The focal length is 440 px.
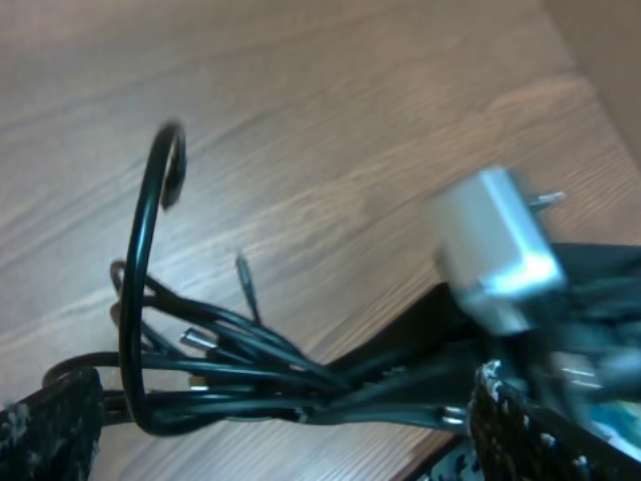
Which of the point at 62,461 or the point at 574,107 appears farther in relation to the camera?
the point at 574,107

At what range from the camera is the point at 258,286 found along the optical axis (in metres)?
0.518

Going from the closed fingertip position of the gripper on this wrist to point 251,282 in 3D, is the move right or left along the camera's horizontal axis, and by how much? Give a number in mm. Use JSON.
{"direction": "left", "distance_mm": 76}

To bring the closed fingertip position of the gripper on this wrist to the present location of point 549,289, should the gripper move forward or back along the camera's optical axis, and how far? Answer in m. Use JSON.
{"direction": "forward", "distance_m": 0.023}

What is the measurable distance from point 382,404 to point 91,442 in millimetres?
121

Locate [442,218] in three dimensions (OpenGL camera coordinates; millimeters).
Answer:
(39, 7, -142)

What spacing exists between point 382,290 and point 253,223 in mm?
191

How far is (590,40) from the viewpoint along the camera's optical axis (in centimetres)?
78.9

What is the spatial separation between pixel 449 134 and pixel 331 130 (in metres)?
0.195

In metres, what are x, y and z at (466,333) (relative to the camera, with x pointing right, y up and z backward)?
(0.058, -0.037, -0.176)

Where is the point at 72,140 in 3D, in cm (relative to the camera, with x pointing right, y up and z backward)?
(-28.2, 11.3, -47.6)

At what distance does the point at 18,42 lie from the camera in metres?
0.475

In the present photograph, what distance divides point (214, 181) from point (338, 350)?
0.848 ft

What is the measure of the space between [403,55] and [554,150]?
30.5cm

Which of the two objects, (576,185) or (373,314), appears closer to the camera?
(373,314)

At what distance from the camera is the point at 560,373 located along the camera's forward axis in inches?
6.18

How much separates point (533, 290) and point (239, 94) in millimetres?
514

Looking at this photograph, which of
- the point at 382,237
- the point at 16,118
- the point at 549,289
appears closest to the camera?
the point at 549,289

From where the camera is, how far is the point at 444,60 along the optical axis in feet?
2.308

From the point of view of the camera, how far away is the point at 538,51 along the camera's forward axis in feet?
2.587

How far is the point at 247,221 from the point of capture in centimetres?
53.0

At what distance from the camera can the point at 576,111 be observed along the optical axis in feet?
2.588

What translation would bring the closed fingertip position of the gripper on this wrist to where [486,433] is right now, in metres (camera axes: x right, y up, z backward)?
(0.041, -0.006, 0.003)

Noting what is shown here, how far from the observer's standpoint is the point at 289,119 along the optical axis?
580 mm

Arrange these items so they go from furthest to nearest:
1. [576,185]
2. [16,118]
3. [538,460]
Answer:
[576,185] > [16,118] > [538,460]

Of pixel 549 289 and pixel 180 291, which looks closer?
pixel 549 289

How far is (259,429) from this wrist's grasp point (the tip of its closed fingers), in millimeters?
434
